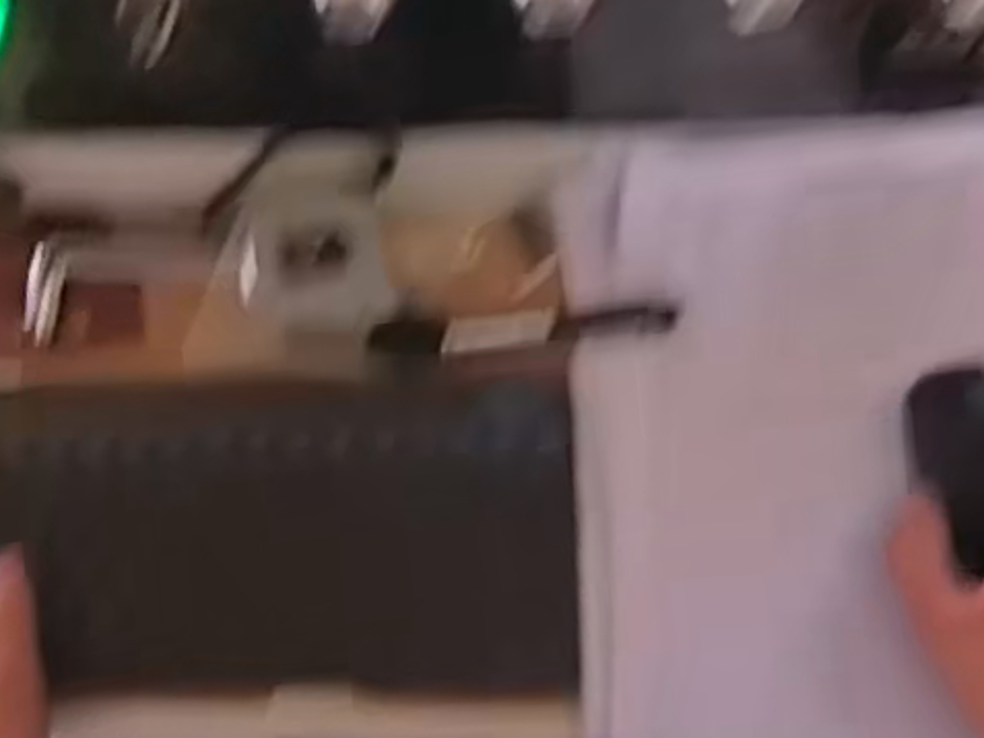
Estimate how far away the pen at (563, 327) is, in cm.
58.6
